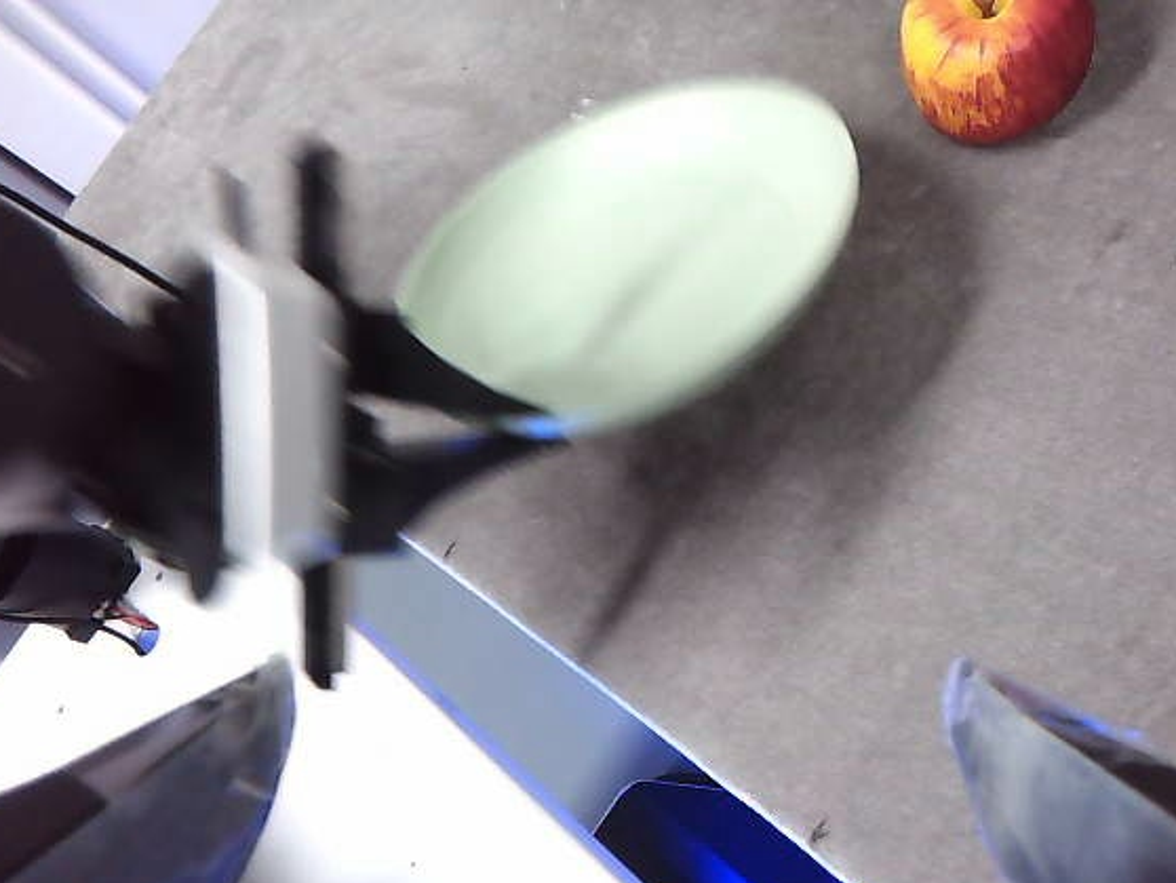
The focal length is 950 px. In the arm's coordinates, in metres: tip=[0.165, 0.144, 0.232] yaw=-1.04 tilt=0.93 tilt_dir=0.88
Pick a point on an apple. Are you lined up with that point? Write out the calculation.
Apple: pixel (1000, 57)
Where the gripper would land, going straight down: (902, 872)
Error right in the image ≈ 0.081 m
Error up in the image ≈ 0.270 m
Image right, in the arm's axes = (cos(yaw), sin(yaw)) = (cos(-1.04), sin(-1.04)) = (0.506, -0.862)
Image up, in the arm's axes = (-sin(yaw), cos(yaw)) = (0.862, 0.506)
Move = error right × image right + error up × image up = 0.081 × (0.506, -0.862) + 0.270 × (0.862, 0.506) = (0.274, 0.067) m
Goal = tip + move = (0.165, 0.144) + (0.274, 0.067) = (0.439, 0.211) m
Length of the move = √(0.274² + 0.067²) = 0.282 m
Lined up (within 0.02 m)? 0.282 ≥ 0.02, so no
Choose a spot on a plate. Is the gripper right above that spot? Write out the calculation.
Plate: pixel (633, 241)
Where the gripper would land, going straight down: (902, 872)
Error right in the image ≈ -0.083 m
Error up in the image ≈ 0.276 m
Image right, in the arm's axes = (cos(yaw), sin(yaw)) = (cos(-1.04), sin(-1.04)) = (0.506, -0.862)
Image up, in the arm's axes = (-sin(yaw), cos(yaw)) = (0.862, 0.506)
Move = error right × image right + error up × image up = -0.083 × (0.506, -0.862) + 0.276 × (0.862, 0.506) = (0.196, 0.211) m
Goal = tip + move = (0.165, 0.144) + (0.196, 0.211) = (0.361, 0.355) m
Length of the move = √(0.196² + 0.211²) = 0.288 m
Lined up (within 0.02 m)? 0.288 ≥ 0.02, so no
